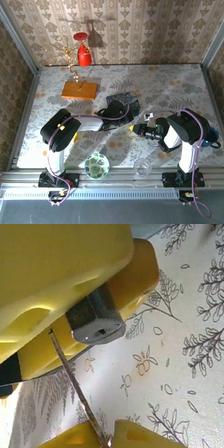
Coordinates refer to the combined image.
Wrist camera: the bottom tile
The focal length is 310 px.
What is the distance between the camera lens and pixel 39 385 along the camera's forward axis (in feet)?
0.973

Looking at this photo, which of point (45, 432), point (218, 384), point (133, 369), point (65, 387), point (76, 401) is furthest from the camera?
point (45, 432)

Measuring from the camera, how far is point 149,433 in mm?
83

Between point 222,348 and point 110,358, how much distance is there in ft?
0.251

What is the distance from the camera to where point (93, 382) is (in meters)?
0.181

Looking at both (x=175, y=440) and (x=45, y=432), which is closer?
(x=175, y=440)

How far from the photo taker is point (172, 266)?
0.397 feet

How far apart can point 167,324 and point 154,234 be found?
0.134 feet

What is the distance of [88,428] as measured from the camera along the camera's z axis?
3.38 inches

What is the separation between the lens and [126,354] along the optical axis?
0.484ft

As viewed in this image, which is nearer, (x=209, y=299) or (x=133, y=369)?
(x=209, y=299)

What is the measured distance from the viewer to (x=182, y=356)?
11.1 centimetres

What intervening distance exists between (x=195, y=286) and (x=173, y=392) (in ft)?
0.125

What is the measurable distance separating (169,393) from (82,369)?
0.093m

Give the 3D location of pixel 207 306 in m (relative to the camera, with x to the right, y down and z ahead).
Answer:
(0.031, -0.009, 0.101)

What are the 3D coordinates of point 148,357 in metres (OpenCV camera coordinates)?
(0.015, 0.009, 0.131)

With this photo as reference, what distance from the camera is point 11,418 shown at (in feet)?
1.398
